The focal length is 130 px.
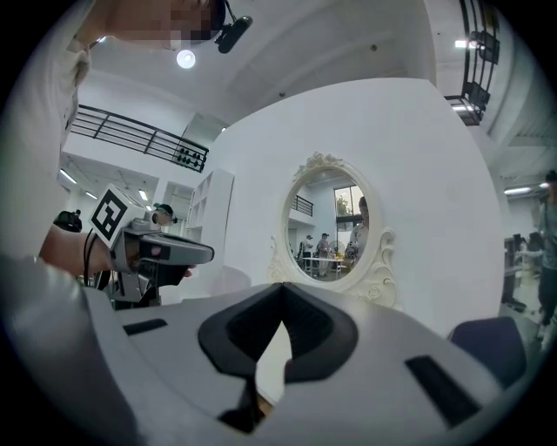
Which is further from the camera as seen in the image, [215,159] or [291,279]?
[215,159]

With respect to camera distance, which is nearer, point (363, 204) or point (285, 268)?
point (363, 204)

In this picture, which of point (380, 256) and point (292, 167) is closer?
point (380, 256)

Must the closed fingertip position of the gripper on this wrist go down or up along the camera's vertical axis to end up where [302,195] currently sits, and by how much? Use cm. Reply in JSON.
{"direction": "up", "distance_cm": 19.8}

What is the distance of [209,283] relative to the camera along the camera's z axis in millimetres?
1137

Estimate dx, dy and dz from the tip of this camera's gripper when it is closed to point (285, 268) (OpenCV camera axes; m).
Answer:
(0.035, 0.204, 0.576)

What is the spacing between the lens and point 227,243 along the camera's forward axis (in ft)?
4.068

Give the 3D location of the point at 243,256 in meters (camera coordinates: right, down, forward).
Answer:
(-0.299, 0.286, 1.011)

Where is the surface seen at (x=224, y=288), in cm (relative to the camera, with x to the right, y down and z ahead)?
(-53.4, 65.2, 112.8)

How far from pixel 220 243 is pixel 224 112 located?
4.512m

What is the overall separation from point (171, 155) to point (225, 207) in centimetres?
292.2

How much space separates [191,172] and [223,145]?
4.134 ft

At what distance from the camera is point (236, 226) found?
3.843 ft

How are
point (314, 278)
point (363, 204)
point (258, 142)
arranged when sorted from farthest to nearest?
1. point (258, 142)
2. point (314, 278)
3. point (363, 204)

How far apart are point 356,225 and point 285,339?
53.6cm

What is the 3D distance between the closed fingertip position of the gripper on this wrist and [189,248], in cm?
13.3

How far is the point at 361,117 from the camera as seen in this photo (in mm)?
544

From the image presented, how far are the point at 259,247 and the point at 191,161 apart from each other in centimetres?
357.6

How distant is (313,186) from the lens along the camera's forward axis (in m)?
0.700

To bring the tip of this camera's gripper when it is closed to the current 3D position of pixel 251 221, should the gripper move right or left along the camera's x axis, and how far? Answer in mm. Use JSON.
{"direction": "left", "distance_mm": 217}

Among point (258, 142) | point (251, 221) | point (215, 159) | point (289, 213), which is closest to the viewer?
point (289, 213)

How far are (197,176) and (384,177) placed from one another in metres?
3.625

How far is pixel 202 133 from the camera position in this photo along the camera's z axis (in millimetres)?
3362

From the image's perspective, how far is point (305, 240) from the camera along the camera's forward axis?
27.23 inches

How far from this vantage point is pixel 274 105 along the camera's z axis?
48.98 inches

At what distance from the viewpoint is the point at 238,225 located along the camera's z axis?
1156 mm

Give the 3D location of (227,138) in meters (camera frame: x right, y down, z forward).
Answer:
(-1.002, -1.545, 2.158)
